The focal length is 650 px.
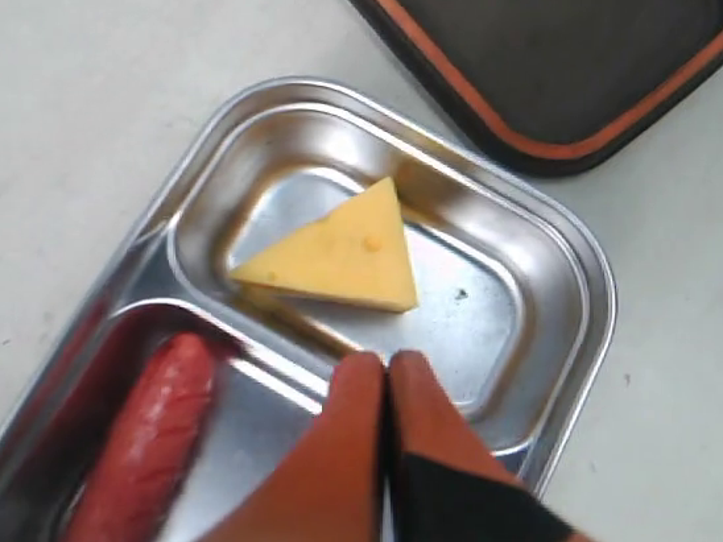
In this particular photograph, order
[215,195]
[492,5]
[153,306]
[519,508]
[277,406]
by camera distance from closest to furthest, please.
[519,508] < [153,306] < [215,195] < [277,406] < [492,5]

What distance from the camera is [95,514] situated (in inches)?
8.89

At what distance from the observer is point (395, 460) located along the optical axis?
0.099 meters

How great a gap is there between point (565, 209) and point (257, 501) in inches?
6.58

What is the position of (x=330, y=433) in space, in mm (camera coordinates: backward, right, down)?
(-89, -4, 22)

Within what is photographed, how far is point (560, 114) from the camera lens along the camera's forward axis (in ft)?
0.921

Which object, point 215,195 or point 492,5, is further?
point 492,5

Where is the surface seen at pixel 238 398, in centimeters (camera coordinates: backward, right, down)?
(-26.1, -4.8, 5.0)

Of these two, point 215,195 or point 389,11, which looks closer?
point 215,195

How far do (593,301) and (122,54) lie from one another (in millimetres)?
218

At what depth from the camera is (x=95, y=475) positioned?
0.231 m

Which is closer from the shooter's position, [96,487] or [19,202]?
[96,487]

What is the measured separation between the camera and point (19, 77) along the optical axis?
276mm

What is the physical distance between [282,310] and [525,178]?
0.392ft

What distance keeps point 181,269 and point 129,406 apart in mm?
54

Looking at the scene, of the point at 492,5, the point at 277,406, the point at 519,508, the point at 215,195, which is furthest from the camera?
the point at 492,5

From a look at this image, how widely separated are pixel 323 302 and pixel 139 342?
0.232ft

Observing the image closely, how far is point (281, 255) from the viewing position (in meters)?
0.237

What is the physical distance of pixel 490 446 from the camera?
0.734 feet

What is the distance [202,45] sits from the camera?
11.11 inches

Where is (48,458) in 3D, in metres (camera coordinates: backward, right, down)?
(-0.224, -0.103, 0.062)

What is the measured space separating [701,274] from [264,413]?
0.193m

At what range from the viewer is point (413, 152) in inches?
8.98
